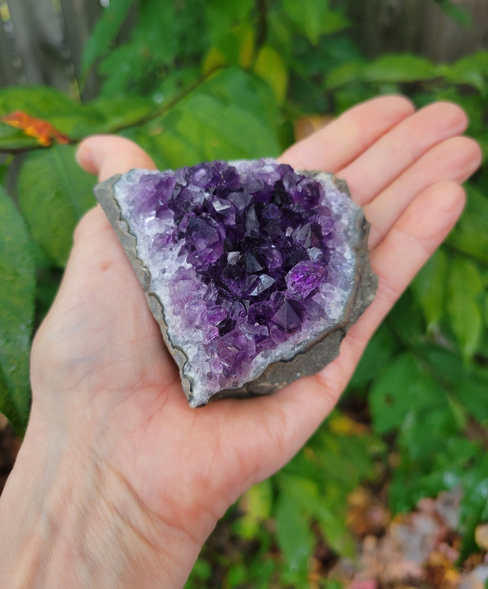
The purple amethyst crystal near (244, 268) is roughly 8.7 centimeters across.
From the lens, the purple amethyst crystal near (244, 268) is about 20.0 centimeters away.
